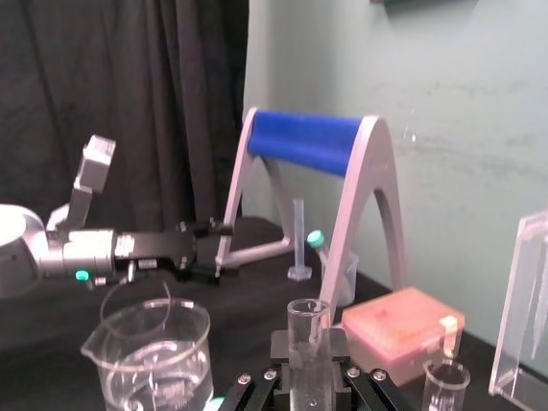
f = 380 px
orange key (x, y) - orange key not found
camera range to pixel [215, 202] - 104cm
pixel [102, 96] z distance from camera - 117cm
